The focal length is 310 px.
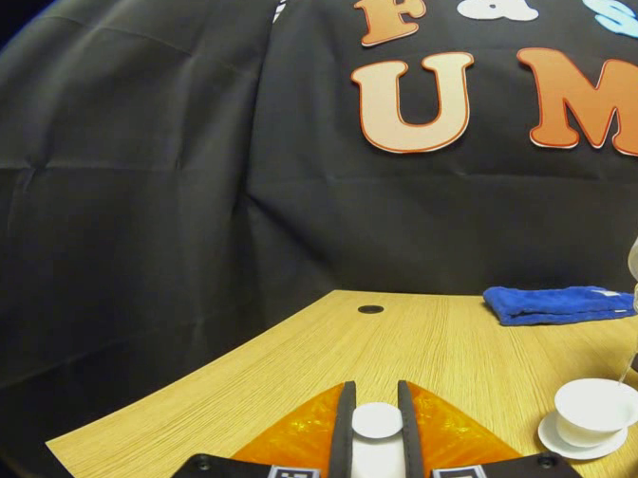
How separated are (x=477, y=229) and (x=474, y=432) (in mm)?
663

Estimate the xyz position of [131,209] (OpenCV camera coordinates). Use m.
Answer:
(-0.402, -0.077, 0.556)

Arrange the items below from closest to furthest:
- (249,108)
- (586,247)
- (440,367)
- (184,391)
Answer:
(184,391), (440,367), (586,247), (249,108)

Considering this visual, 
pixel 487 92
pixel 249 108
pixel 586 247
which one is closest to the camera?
pixel 586 247

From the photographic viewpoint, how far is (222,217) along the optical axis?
2.498 ft

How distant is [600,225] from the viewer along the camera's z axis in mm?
475

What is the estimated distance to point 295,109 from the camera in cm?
85.4

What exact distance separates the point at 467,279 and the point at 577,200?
0.358m

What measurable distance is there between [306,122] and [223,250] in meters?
0.477

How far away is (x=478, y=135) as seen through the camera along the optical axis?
618mm

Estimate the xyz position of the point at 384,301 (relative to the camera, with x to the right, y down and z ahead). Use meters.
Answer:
(0.162, 0.176, 0.726)

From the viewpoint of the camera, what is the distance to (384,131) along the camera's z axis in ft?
2.454

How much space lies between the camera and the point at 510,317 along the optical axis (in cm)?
48.0

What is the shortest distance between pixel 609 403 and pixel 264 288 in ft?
2.890

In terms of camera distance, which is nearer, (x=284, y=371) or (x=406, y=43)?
(x=284, y=371)

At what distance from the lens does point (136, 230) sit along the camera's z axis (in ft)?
1.855

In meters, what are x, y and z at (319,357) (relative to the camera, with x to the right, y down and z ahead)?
(-0.005, 0.203, 0.432)

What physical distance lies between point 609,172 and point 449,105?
1.452 feet

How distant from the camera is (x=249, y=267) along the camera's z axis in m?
0.864

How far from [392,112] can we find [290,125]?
1.008 ft

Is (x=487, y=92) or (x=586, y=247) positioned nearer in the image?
(x=586, y=247)

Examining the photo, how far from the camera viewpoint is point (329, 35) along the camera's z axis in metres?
0.798

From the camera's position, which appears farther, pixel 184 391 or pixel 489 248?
pixel 489 248
